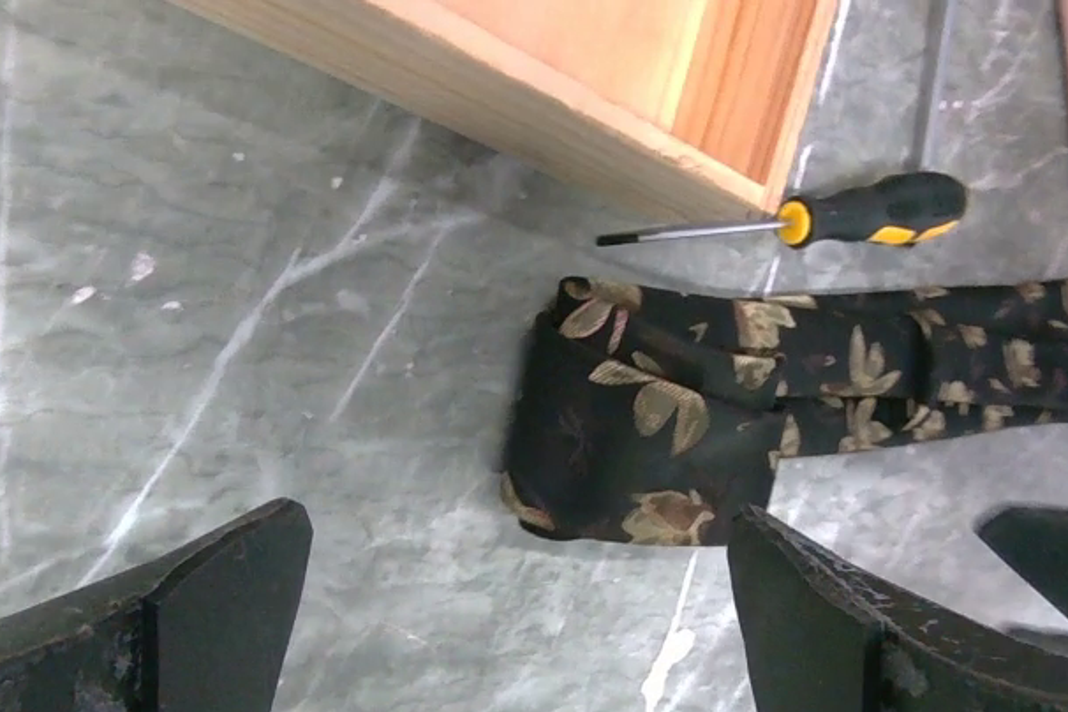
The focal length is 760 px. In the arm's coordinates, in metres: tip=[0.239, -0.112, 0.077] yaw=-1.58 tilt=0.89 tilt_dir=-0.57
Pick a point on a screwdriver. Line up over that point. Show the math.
Screwdriver: at (903, 210)
Where the gripper would land: (383, 455)
Offset right in the image ≈ 0.183 m
Offset up in the image ≈ 0.075 m
Image right, in the arm's axes = (cos(yaw), sin(yaw)) = (cos(-1.58), sin(-1.58)) = (-0.009, -1.000)
Image up, in the arm's axes = (-sin(yaw), cos(yaw)) = (1.000, -0.009)
Move = offset right × image right + offset up × image up = 0.183 × (-0.009, -1.000) + 0.075 × (1.000, -0.009) = (0.073, -0.184) m
Target = tip + move = (0.239, -0.112) + (0.073, -0.184) = (0.312, -0.296) m
Distance to move = √(0.073² + (-0.184)²) = 0.198 m
Lined up before the move (within 0.02 m)? 0.198 ≥ 0.02, so no
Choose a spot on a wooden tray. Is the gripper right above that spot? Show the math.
Wooden tray: at (644, 96)
Where the gripper would land: (383, 455)
Offset right in the image ≈ 0.079 m
Offset up in the image ≈ 0.102 m
Image right, in the arm's axes = (cos(yaw), sin(yaw)) = (cos(-1.58), sin(-1.58)) = (-0.009, -1.000)
Image up, in the arm's axes = (-sin(yaw), cos(yaw)) = (1.000, -0.009)
Move = offset right × image right + offset up × image up = 0.079 × (-0.009, -1.000) + 0.102 × (1.000, -0.009) = (0.101, -0.080) m
Target = tip + move = (0.239, -0.112) + (0.101, -0.080) = (0.340, -0.192) m
Distance to move = √(0.101² + (-0.080)²) = 0.129 m
Lined up (within 0.02 m)? 0.129 ≥ 0.02, so no
